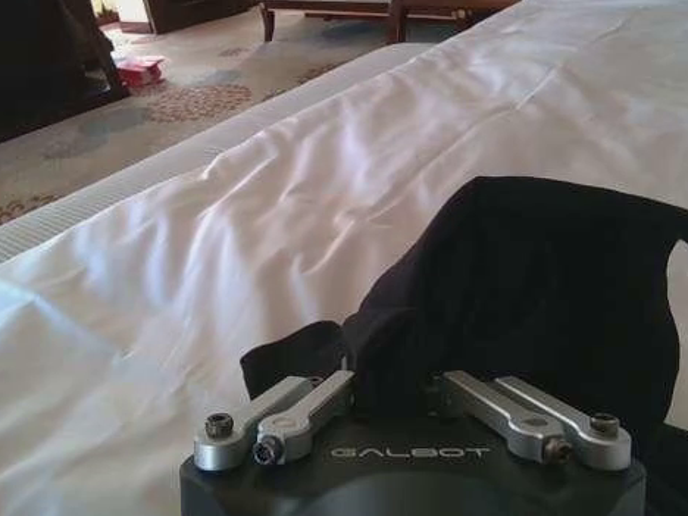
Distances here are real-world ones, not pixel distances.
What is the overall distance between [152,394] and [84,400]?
4.3 cm

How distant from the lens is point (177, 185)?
60.4cm

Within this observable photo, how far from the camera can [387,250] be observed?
44.7 centimetres

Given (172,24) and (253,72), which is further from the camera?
(172,24)

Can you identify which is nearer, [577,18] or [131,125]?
[577,18]

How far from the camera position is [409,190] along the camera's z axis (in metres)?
0.523

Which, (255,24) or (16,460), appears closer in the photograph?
(16,460)

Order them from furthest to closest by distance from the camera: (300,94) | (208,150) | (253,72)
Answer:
(253,72) → (300,94) → (208,150)

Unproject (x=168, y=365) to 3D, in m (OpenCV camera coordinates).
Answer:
(-0.114, 0.070, 0.380)

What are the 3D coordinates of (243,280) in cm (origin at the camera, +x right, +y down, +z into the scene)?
(-7.5, 1.6, 43.4)

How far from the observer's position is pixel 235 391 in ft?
1.157

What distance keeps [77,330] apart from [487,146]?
40.0 centimetres

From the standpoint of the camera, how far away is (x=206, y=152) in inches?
44.15

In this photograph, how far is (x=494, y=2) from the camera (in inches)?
60.01

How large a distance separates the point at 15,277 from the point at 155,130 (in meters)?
2.288

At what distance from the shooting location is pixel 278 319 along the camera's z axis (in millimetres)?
392

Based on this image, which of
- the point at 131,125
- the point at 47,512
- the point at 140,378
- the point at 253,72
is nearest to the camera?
the point at 47,512

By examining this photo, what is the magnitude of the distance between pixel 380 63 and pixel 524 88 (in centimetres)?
90.4

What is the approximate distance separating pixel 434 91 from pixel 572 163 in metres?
0.279

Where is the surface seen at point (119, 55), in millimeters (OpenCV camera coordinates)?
(-1578, -1431, 4026)

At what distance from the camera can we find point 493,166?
535 millimetres

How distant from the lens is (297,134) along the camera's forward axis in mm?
698

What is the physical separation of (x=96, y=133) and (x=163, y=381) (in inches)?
104.19
